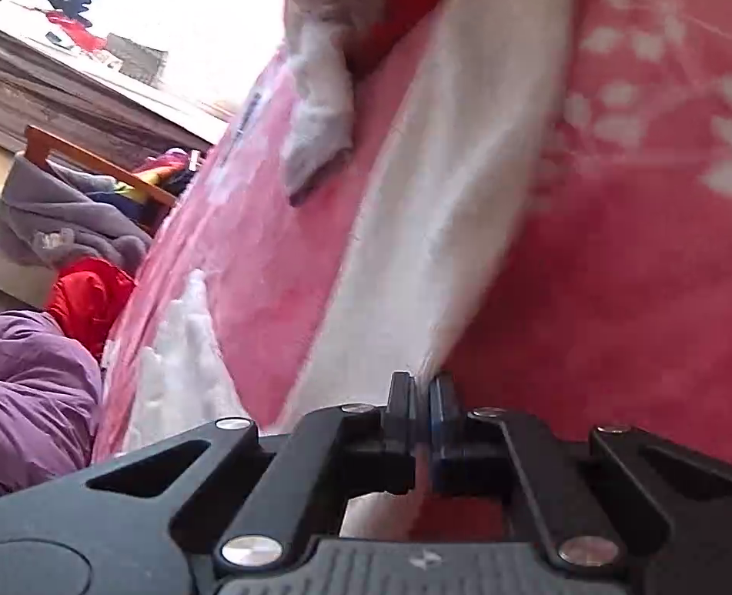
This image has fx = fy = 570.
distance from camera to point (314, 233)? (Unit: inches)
13.9 inches
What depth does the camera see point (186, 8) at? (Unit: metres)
2.960 metres
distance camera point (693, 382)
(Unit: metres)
0.124 metres
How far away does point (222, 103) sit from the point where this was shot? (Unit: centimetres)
290.9 centimetres
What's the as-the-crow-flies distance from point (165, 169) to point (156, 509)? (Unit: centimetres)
166.8 centimetres
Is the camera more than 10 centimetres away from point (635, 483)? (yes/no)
no
